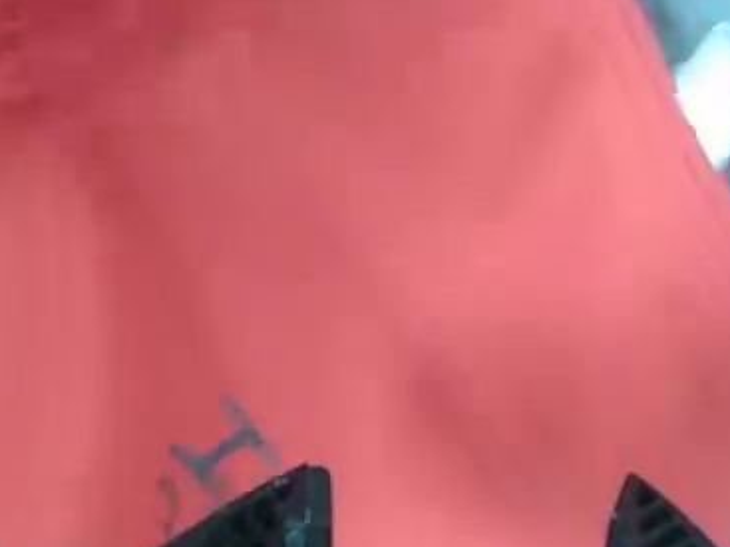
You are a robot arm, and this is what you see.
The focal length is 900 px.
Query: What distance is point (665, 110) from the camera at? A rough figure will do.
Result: around 16 cm
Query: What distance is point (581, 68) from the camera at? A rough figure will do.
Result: around 15 cm
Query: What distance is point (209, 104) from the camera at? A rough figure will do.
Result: around 16 cm
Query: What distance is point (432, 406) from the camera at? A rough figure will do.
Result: around 18 cm
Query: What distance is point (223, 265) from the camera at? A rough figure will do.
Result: around 17 cm
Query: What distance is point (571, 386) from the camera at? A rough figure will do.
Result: around 18 cm
